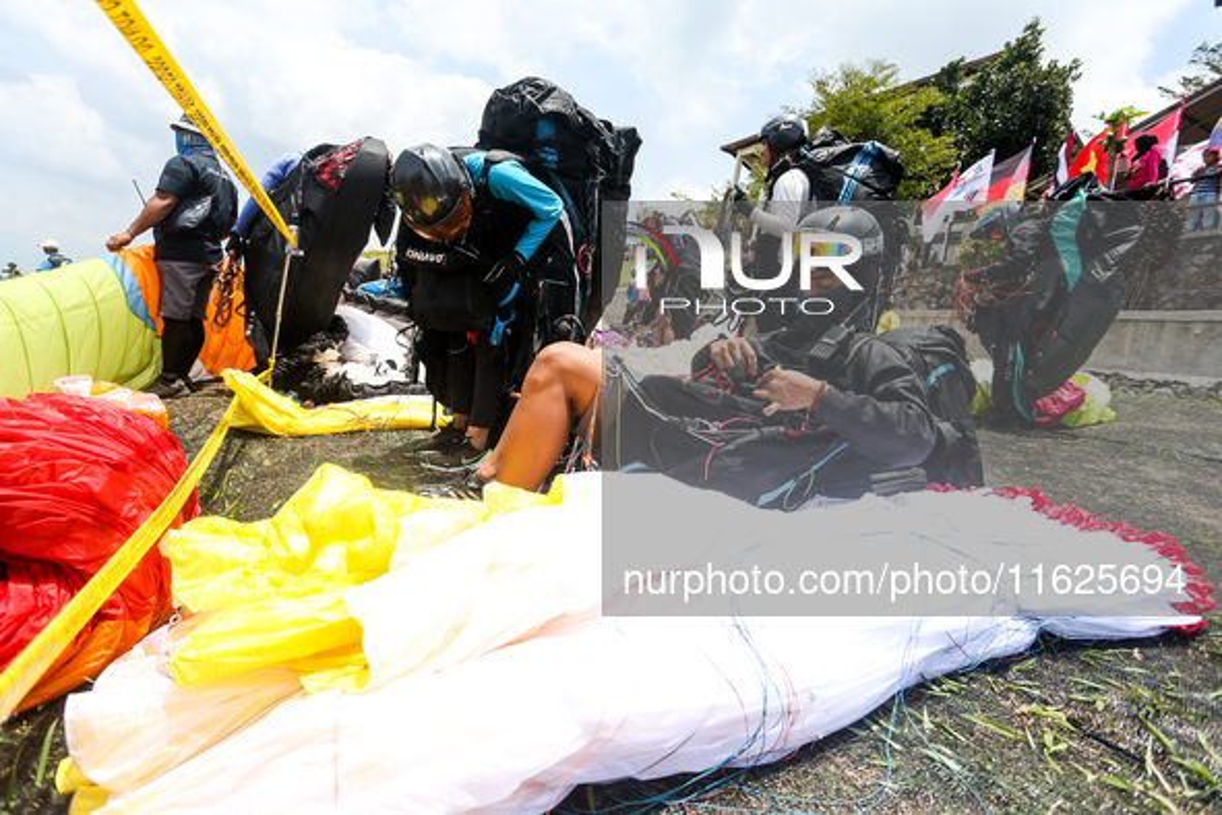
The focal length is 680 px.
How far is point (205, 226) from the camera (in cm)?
386.8
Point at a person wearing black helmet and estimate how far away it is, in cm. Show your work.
Position in the image: (468, 278)
Opposite edges: (460, 468), (472, 154)
Size in the image = sqrt((472 - 460)^2 + (468 - 154)^2) = 314 px
Actual size ≈ 129.1 cm
Depth = focal length * actual size / size in the image = 680 * 129.1 / 314 = 279.6 cm
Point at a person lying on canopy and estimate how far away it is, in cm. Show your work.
Position in the image: (737, 414)
Opposite edges: (422, 493), (972, 447)
Size in the image = sqrt((972 - 422)^2 + (493 - 447)^2) = 552 px
Actual size ≈ 146.5 cm
Depth = focal length * actual size / size in the image = 680 * 146.5 / 552 = 180.5 cm
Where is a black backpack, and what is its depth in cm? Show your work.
Position in the image: (571, 176)
Opposite edges: (530, 77), (613, 292)
Size in the image = sqrt((613 - 530)^2 + (292 - 77)^2) = 230 px
Actual size ≈ 102.0 cm
Depth = focal length * actual size / size in the image = 680 * 102.0 / 230 = 301.6 cm
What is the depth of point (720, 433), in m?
1.853
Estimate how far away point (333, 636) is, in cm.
131.5
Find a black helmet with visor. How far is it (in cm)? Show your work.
Position in the image: (433, 191)
Opposite edges: (416, 145), (451, 236)
Size in the image = sqrt((451 - 416)^2 + (236 - 145)^2) = 97 px
Actual size ≈ 36.6 cm
Depth = focal length * actual size / size in the image = 680 * 36.6 / 97 = 256.6 cm
